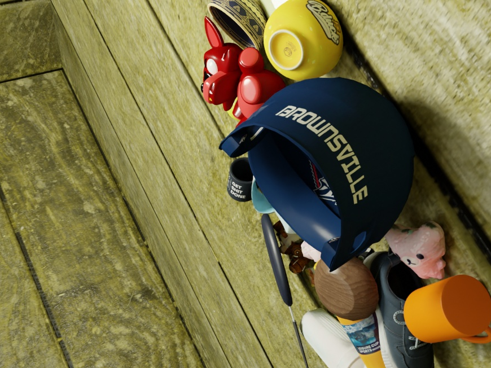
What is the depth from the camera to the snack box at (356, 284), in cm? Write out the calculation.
Edges: (358, 257), (355, 320)
Actual size across the view ≈ 11.2 cm
Size in the image = √((358 − 355)² + (320 − 257)²) = 63 px
Focal length ≈ 520 px
Depth = focal length × actual size / size in the image = 520 × 11.2 / 63 = 92.4 cm
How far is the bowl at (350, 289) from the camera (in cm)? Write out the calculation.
Edges: (314, 288), (377, 288)
Actual size across the view ≈ 9.6 cm
Size in the image = 377 − 314 = 63 px
Depth = focal length × actual size / size in the image = 520 × 9.6 / 63 = 79.2 cm
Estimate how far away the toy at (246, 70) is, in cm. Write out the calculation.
Edges: (205, 33), (285, 85)
Actual size across the view ≈ 17.1 cm
Size in the image = √((285 − 205)² + (85 − 33)²) = 95 px
Depth = focal length × actual size / size in the image = 520 × 17.1 / 95 = 93.6 cm
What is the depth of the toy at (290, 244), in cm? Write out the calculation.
Edges: (279, 220), (302, 271)
Actual size across the view ≈ 11.7 cm
Size in the image = √((302 − 279)² + (271 − 220)²) = 56 px
Depth = focal length × actual size / size in the image = 520 × 11.7 / 56 = 108.6 cm
